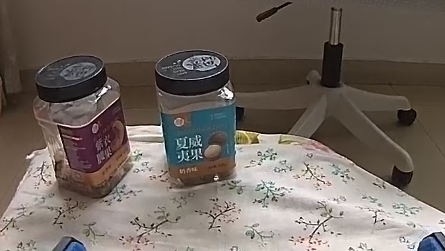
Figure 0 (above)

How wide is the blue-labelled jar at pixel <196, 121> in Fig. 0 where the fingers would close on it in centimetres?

That'd be about 9.2 centimetres.

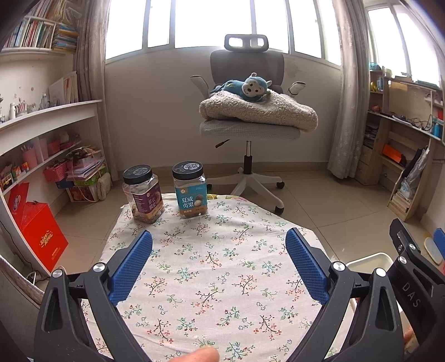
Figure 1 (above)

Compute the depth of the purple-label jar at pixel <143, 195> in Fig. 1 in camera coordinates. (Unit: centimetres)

Maybe 46.0 centimetres.

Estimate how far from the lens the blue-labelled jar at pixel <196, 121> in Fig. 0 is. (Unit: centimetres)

Somewhere near 49.1 centimetres.

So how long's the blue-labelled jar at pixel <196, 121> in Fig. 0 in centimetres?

I'd say 17.5 centimetres.

